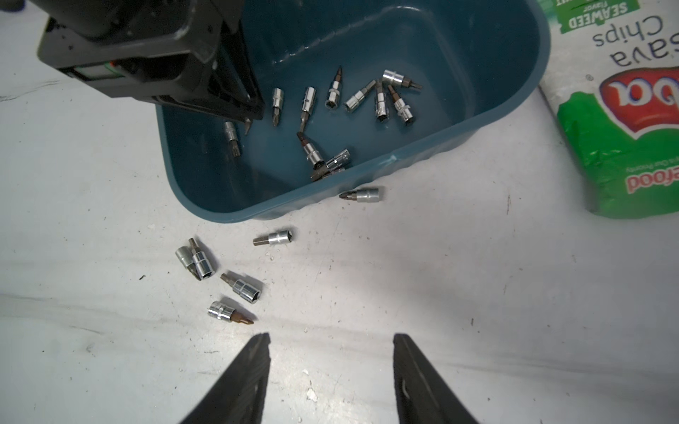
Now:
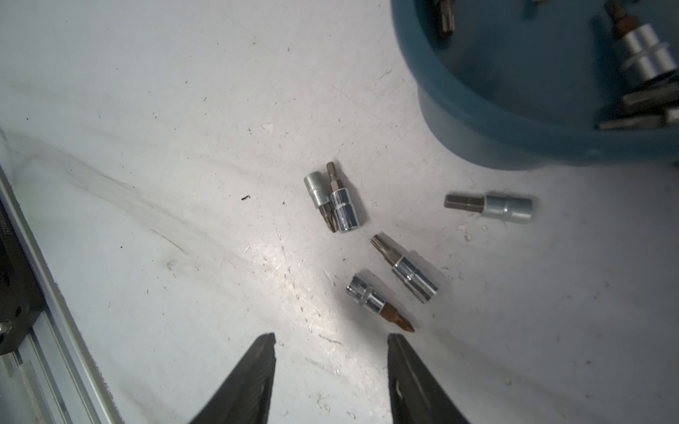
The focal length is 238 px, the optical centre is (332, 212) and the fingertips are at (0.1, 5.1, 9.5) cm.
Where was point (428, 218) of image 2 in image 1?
[251, 254]
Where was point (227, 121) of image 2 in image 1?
[122, 229]
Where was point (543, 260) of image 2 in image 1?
[306, 258]
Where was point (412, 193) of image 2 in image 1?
[241, 242]
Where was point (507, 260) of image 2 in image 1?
[291, 264]
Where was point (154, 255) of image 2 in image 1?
[74, 346]
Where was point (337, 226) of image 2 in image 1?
[200, 276]
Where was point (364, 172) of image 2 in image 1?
[213, 238]
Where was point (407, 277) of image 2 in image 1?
[240, 291]
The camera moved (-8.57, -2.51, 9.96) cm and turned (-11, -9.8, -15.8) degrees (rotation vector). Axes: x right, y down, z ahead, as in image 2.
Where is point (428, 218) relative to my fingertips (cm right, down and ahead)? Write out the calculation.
Match in image 1: (251, 254)
Lens distortion: small
With the camera's turn undone = (251, 254) rotated by (11, 9.8, 15.8) degrees = (293, 191)
Parallax in x = 293 − 428 = -135 px
Pixels from centre = 293 − 332 = -39 px
Depth = (focal length × move right − pixels from centre × move ahead) / parallax = (238 × (-8.57) − (-39) × 9.96) / (-135) = (-2039.66 − (-388.44)) / (-135) = -1651.22 / (-135) = 12.2 cm
Right of the camera = (x − centre x) × depth / focal length = (428 − 332) × 12.2 / 238 = 4.9 cm
Down from the camera = (y − centre y) × depth / focal length = (218 − 212) × 12.2 / 238 = 0.3 cm
From the fingertips = (right, down, depth) − fingertips = (4.9, 0.3, 12.2) − (0.1, 5.1, 9.5) = (4.8, -4.8, 2.7) cm
If I closed now, would that point be between the fingertips? no
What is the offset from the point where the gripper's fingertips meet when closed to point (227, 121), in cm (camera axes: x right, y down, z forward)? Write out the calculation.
Match in image 1: (122, 229)
Lens distortion: small
With the camera's turn undone = (122, 229) rotated by (11, 9.8, 15.8) degrees = (190, 137)
Parallax in x = 190 − 227 = -37 px
Pixels from centre = 190 − 332 = -142 px
Depth = (focal length × move right − pixels from centre × move ahead) / parallax = (238 × (-8.57) − (-142) × 9.96) / (-37) = (-2039.66 − (-1414.32)) / (-37) = -625.34 / (-37) = 16.9 cm
Right of the camera ≈ -7.5 cm
Down from the camera ≈ -6.0 cm
From the fingertips = (right, down, depth) − fingertips = (-7.5, -6.0, 16.9) − (0.1, 5.1, 9.5) = (-7.6, -11.1, 7.4) cm
If I closed now, would that point be between the fingertips? no
